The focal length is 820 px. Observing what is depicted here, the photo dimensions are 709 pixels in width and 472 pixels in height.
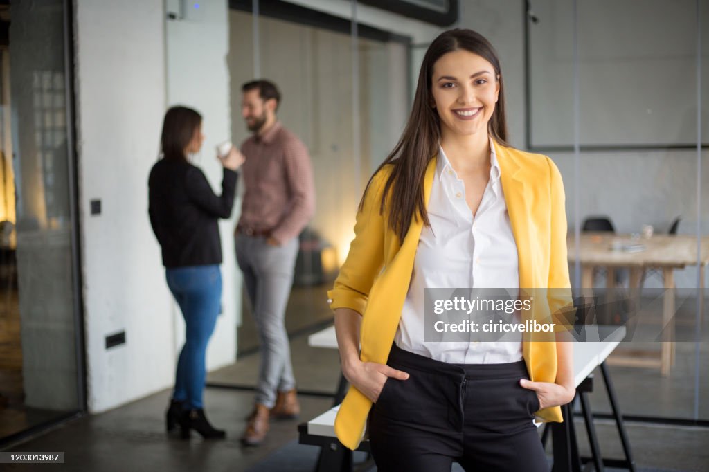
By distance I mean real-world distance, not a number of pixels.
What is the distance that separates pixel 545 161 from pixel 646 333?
3006mm

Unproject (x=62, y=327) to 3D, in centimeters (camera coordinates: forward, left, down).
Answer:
(461, 164, 52)

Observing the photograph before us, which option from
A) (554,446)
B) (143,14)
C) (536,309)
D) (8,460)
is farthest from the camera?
(143,14)

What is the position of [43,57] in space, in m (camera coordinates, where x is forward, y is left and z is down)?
(4.44, 1.68, -0.97)

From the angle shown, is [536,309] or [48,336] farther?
[48,336]

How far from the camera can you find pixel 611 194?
4.46m

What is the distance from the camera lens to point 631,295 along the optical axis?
4.41m

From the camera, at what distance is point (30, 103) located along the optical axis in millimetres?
4352

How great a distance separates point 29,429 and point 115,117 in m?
1.84

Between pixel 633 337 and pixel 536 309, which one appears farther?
pixel 633 337

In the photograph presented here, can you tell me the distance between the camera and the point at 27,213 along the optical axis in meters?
4.35

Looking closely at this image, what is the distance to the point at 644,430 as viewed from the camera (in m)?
4.35

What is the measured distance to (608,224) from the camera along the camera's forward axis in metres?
4.46

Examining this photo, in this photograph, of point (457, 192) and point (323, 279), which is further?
point (323, 279)

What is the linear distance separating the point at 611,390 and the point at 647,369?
3.42 feet

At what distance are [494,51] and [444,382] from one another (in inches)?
27.7

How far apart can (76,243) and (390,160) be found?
3.26 metres

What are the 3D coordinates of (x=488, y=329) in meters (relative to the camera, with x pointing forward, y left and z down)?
(1.69, -0.28, 0.19)

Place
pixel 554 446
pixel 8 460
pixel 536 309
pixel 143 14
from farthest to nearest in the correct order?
pixel 143 14 → pixel 8 460 → pixel 554 446 → pixel 536 309

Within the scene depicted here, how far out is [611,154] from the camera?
447 centimetres

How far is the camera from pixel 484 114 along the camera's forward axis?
174 cm

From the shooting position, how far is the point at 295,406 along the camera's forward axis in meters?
4.66

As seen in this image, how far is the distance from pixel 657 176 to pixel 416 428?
3.18 meters
